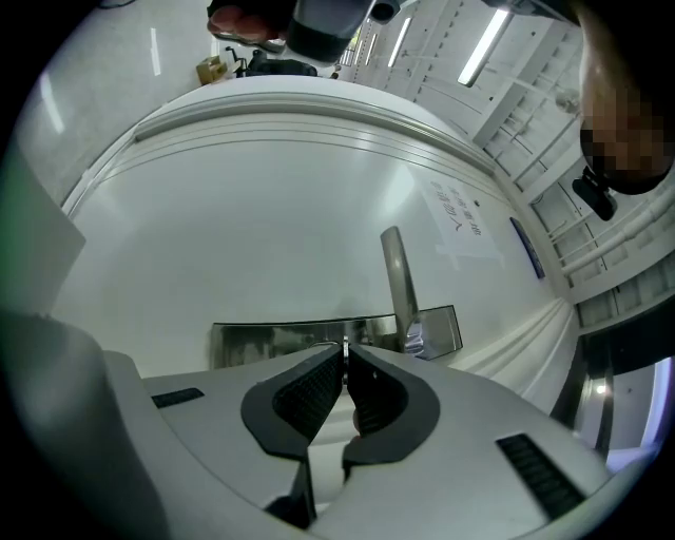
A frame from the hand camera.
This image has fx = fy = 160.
Prompt: Tell me how much more distant the surface at (x=443, y=314) is than the surface at (x=390, y=286).
[A] 0.051 meters [B] 0.148 meters [C] 0.030 meters [D] 0.086 meters
Response: [A]

Prompt: What depth does the camera see the surface at (x=273, y=235) at?
[A] 0.213 meters [B] 0.120 meters
Response: [A]

Prompt: If I drew a straight line from the surface at (x=443, y=314) to the surface at (x=444, y=156), how long would it be?
[A] 3.112 meters [B] 1.463 meters [C] 0.688 meters
Response: [C]

Prompt: Give me the depth of the surface at (x=215, y=248).
[A] 0.186 meters [B] 0.267 meters
Response: [A]

Prompt: Distance from camera to the surface at (x=438, y=162): does it exceed 0.2 meters?
[A] Yes [B] No
Response: [A]

Prompt: How far is the surface at (x=480, y=295) from where the picture was taken?
[A] 0.535 meters [B] 0.254 meters
Response: [B]

